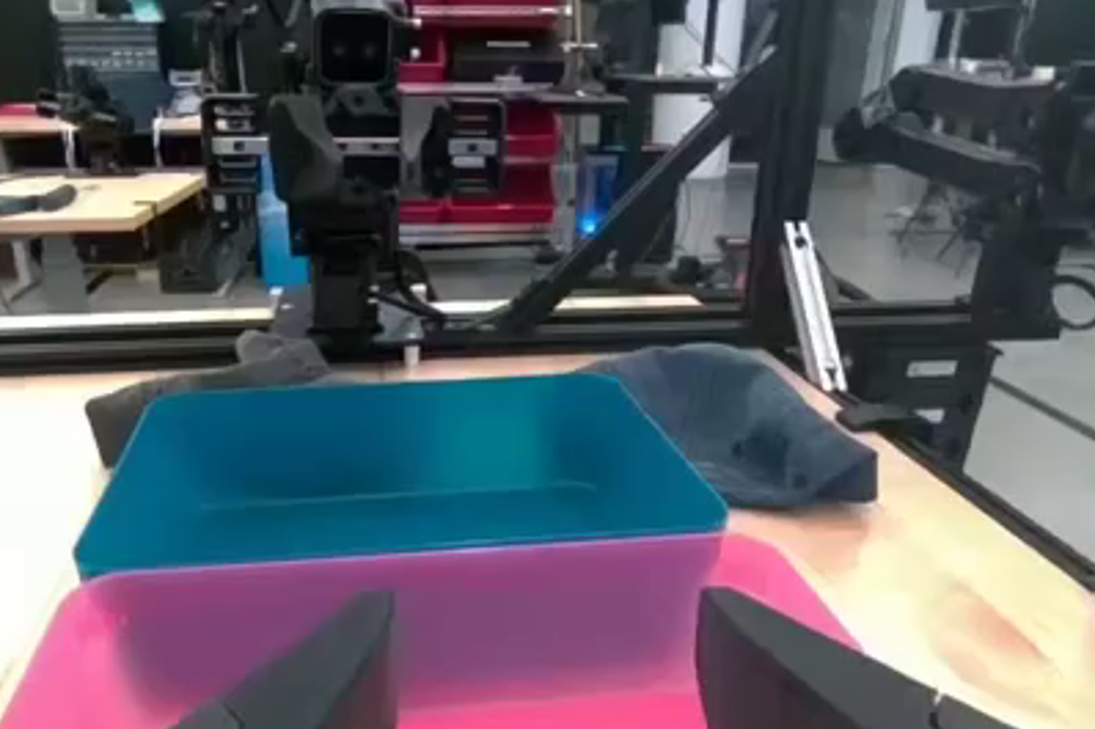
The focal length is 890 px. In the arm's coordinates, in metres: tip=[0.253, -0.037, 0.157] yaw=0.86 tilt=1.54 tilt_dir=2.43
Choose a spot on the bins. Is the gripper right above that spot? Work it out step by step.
Bins: pixel (546, 623)
Spot straight below the gripper: below the picture
Gap right in the picture ≈ 0.019 m
Gap up in the picture ≈ 0.213 m
Picture right, in the arm's axes = (cos(yaw), sin(yaw)) = (cos(0.86), sin(0.86)) = (0.652, 0.758)
Picture up, in the arm's axes = (-sin(yaw), cos(yaw)) = (-0.758, 0.652)
Move = gap right × picture right + gap up × picture up = 0.019 × (0.652, 0.758) + 0.213 × (-0.758, 0.652) = (-0.149, 0.153) m
New position = tip + move = (0.253, -0.037) + (-0.149, 0.153) = (0.104, 0.116) m
Distance to move = √((-0.149)² + 0.153²) = 0.214 m
Lined up (within 0.02 m)? 0.214 ≥ 0.02, so no
